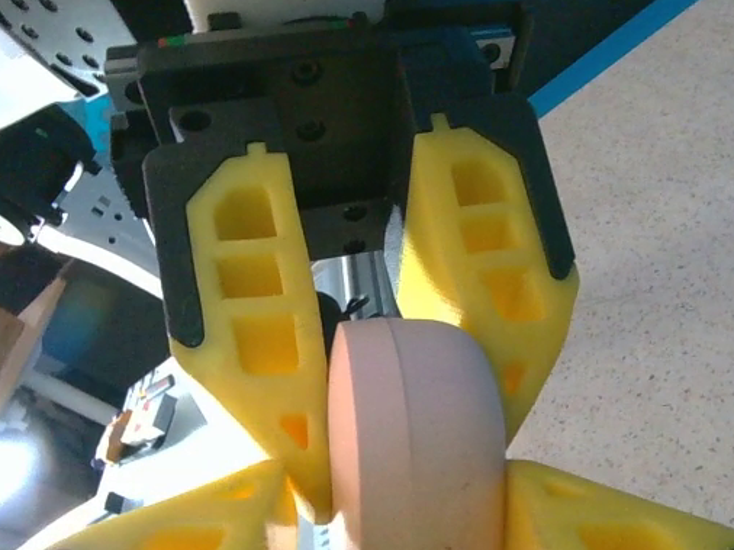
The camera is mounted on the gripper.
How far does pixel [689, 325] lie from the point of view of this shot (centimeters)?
About 40.5 centimeters.
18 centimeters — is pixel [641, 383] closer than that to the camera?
nope
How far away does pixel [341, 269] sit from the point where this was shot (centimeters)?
Estimated at 78.5 centimeters.
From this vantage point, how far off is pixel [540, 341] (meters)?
The depth is 0.098 meters.
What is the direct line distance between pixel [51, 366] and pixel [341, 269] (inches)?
Around 79.6 inches.
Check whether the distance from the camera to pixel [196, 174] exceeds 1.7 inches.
yep
